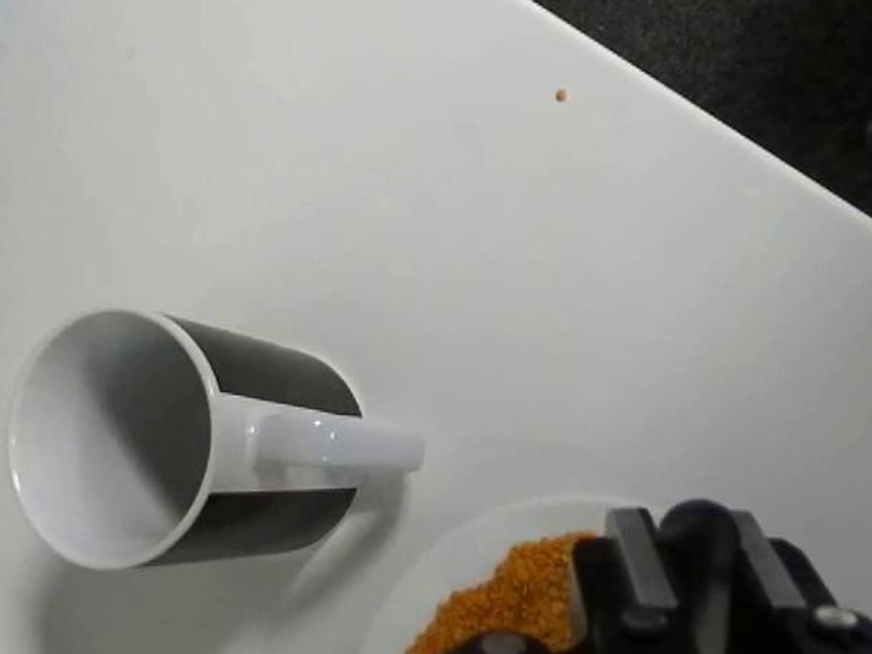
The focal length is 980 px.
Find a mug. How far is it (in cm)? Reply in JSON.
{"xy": [138, 454], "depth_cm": 38.1}
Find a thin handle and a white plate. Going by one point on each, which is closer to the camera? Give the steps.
Thin handle: pixel (304, 440), depth ≈ 31.2 cm
White plate: pixel (456, 564), depth ≈ 37.1 cm
Compare the depths: 31.2 < 37.1
Answer: thin handle
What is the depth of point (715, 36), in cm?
125.1
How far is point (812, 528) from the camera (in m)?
0.333
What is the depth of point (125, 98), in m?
0.448
